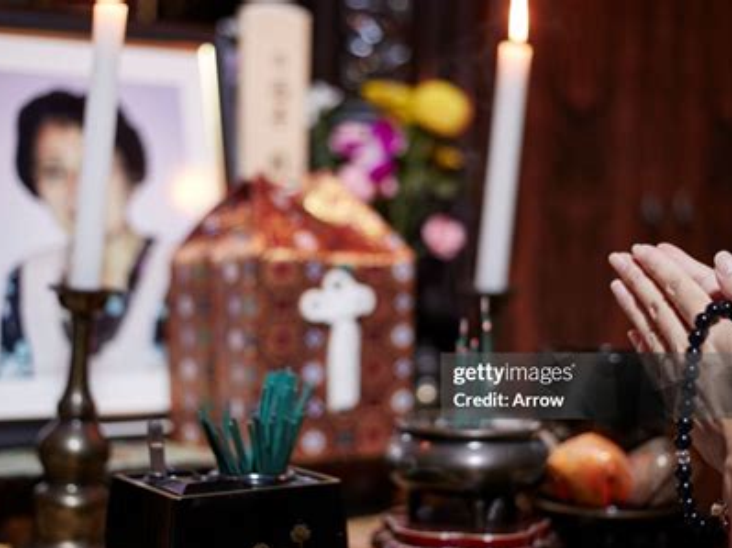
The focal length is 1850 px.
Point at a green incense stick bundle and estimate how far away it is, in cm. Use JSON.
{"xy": [259, 429], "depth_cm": 123.3}
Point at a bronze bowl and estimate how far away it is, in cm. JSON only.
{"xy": [465, 470], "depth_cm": 128.9}
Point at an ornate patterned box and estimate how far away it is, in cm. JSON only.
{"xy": [294, 314], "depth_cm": 150.0}
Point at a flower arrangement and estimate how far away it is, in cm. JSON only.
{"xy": [399, 154], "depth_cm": 197.2}
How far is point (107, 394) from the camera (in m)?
1.56
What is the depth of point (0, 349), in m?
1.51
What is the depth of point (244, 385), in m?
1.49
